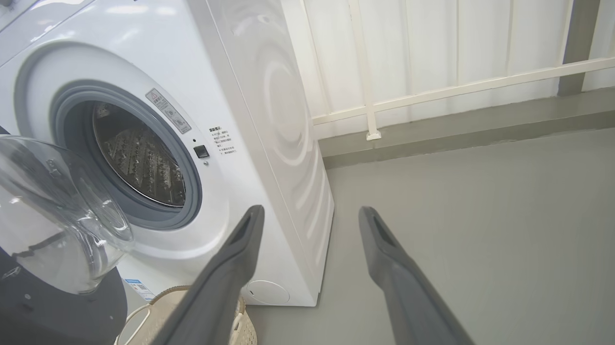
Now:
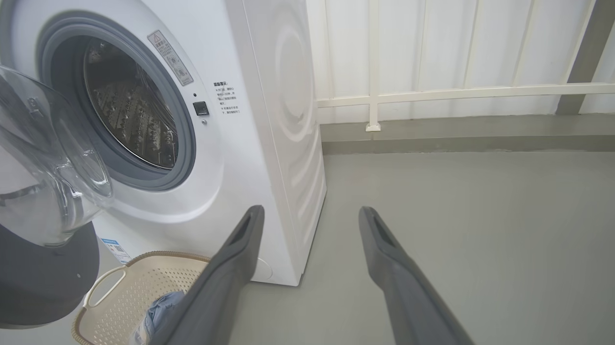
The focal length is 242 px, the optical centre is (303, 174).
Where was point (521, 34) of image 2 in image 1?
[506, 24]
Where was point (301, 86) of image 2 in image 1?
[294, 112]
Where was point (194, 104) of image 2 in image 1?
[194, 148]
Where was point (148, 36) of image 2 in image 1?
[146, 95]
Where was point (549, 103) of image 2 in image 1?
[549, 85]
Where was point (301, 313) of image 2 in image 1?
[323, 332]
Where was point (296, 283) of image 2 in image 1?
[313, 304]
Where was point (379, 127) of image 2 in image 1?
[379, 135]
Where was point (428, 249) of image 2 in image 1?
[443, 253]
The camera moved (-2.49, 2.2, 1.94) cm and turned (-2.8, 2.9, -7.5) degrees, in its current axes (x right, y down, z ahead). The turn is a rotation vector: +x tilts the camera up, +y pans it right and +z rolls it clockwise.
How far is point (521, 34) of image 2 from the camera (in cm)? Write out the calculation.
In image 1: (506, 24)
Lens distortion: too large to triangulate
Depth ~ 85.2 cm
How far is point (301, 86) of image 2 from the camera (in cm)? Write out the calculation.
In image 1: (294, 112)
Lens distortion: small
Corrected for the turn = (294, 112) rotated by (2.8, -2.9, 7.5) degrees = (291, 98)
Shift in y = 98 - 86 = 12 px
Pixels from centre = 98 - 174 = -76 px
Depth = (focal length * move down - pixels from centre * move ahead) / shift = (242 * 2.2 - (-76) * 1.94) / 12 = (532.4 - (-147.44)) / 12 = 679.84 / 12 = 56.7 cm
